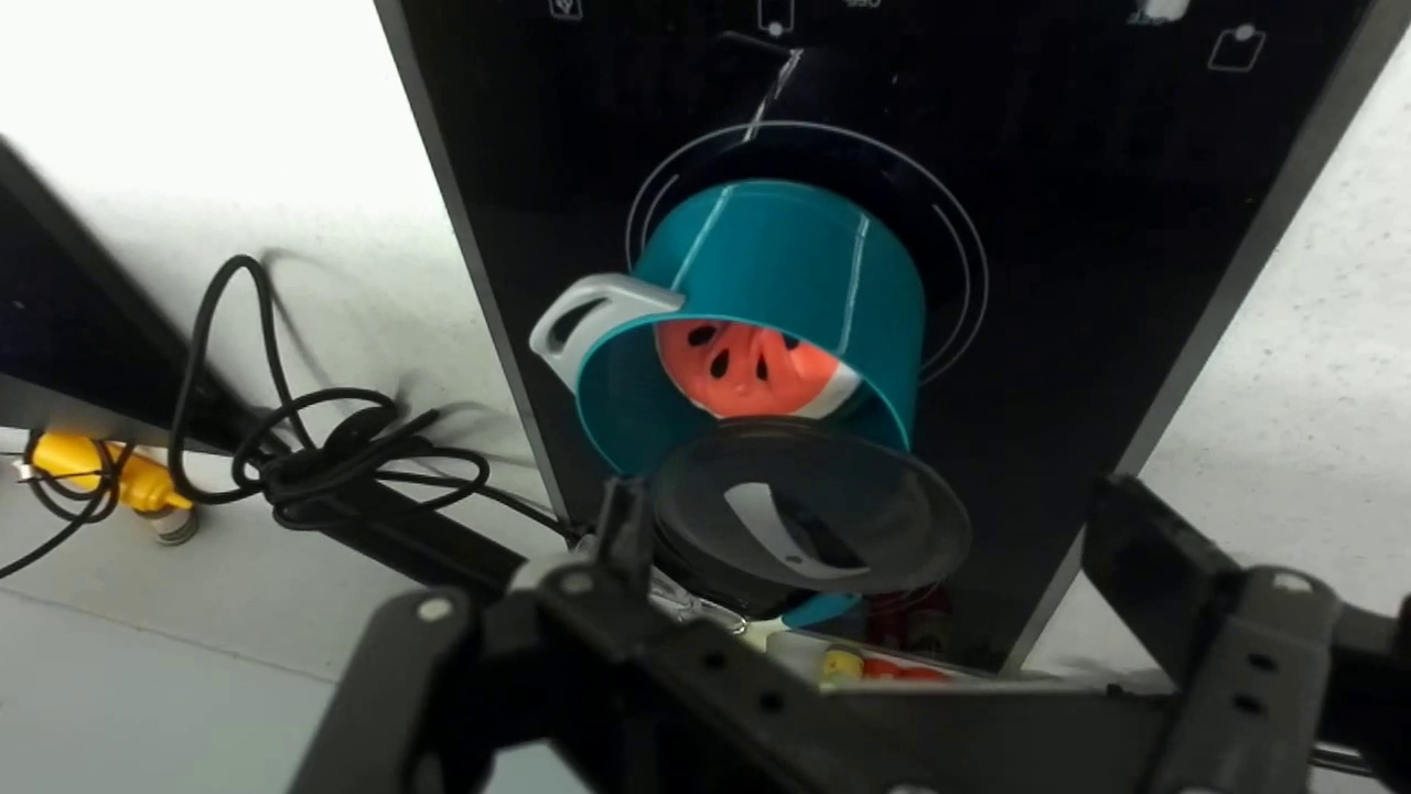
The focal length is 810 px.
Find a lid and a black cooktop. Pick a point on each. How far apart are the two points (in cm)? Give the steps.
Lid: at (820, 511), depth ≈ 28.1 cm
Black cooktop: at (1119, 133), depth ≈ 24.4 cm
Offset across the image ≈ 14.6 cm
Depth offset = 28.1 - 24.4 = 3.7 cm
Total distance = sqrt(offset across the image^2 + depth offset^2) = sqrt(14.6^2 + 3.7^2) = 15.1 cm
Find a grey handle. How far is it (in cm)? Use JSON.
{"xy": [620, 299], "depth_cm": 22.8}
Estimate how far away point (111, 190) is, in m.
0.398
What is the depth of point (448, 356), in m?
0.428
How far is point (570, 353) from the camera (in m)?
0.253
